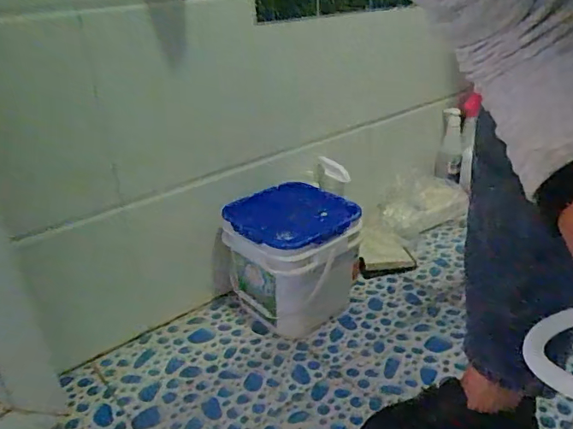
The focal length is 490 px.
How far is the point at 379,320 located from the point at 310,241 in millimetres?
242

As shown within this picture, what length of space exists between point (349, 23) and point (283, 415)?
94.0cm

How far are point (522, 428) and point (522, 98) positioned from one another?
54.8cm

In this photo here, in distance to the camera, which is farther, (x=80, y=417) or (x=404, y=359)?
(x=404, y=359)

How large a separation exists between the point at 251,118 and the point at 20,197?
582 mm

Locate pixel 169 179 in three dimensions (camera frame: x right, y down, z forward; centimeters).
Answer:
(-21.3, -6.3, 89.1)

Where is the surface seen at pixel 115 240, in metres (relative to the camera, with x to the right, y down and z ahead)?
(-0.336, 0.051, 0.960)

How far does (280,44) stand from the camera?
115.8cm

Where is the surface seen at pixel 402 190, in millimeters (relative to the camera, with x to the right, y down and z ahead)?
(287, -60, 1209)

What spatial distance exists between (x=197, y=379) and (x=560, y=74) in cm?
69.5

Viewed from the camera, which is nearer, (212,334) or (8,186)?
(8,186)

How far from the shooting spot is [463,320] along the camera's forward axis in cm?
93.1

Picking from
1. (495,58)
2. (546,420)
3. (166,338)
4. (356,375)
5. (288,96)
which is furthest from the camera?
(288,96)

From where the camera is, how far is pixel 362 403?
75.7 cm

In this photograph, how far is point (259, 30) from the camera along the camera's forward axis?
1147 millimetres

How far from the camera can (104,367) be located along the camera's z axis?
0.859 metres

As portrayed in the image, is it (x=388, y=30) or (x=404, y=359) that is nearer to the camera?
(x=404, y=359)

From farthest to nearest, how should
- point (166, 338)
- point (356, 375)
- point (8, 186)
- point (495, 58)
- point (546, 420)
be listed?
point (166, 338), point (356, 375), point (546, 420), point (8, 186), point (495, 58)

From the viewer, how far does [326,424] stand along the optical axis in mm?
730

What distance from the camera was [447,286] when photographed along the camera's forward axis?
1.051 meters

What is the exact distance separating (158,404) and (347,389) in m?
0.302

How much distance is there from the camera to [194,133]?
98.0 centimetres

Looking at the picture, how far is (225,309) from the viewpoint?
980mm
